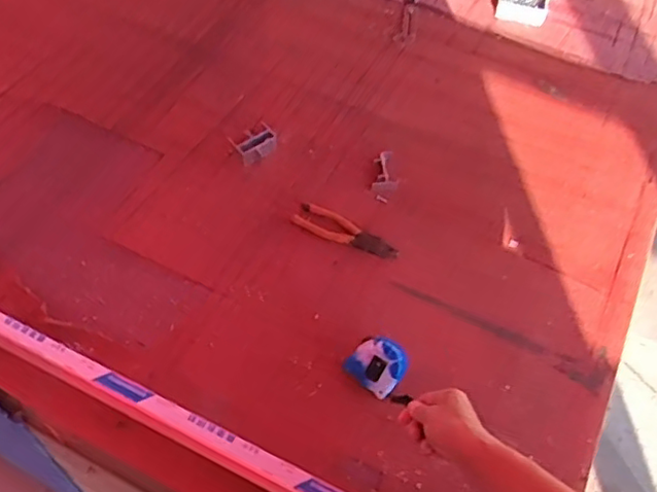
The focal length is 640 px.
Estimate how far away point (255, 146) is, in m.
1.07
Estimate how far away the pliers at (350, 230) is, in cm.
99.6
